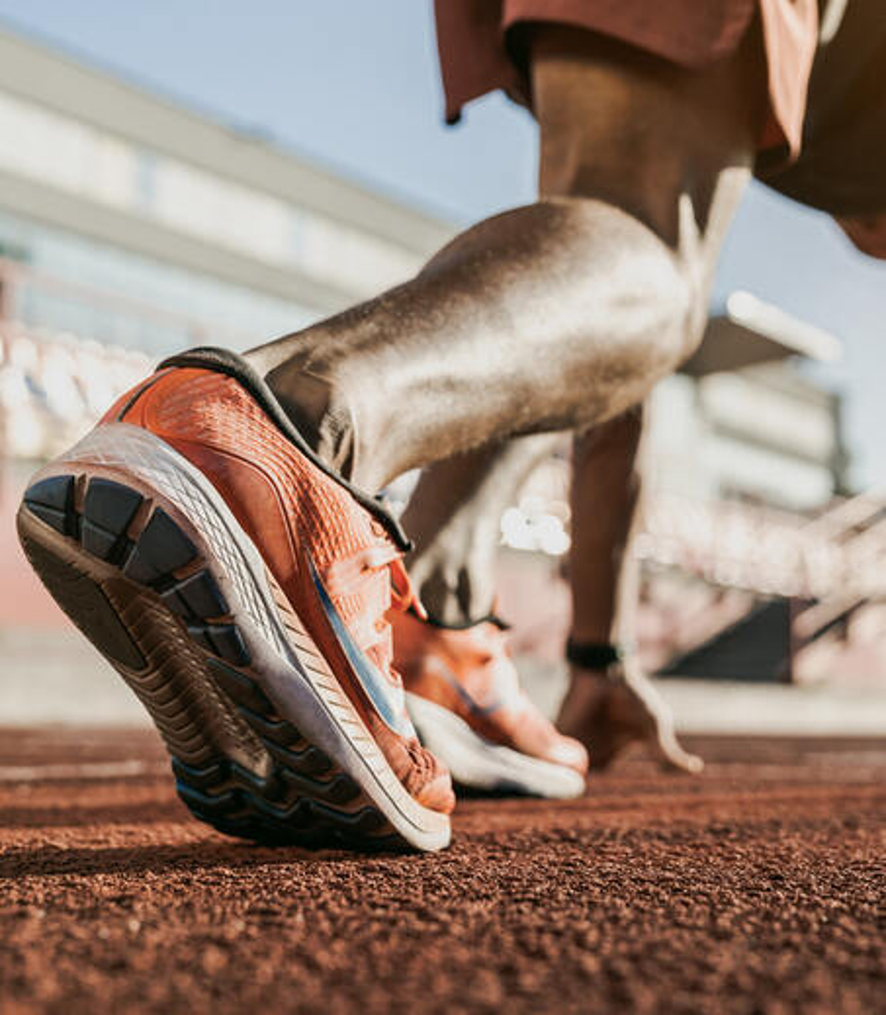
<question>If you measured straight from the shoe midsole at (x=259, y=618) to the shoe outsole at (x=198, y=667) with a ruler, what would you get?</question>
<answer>Approx. 5.0 cm</answer>
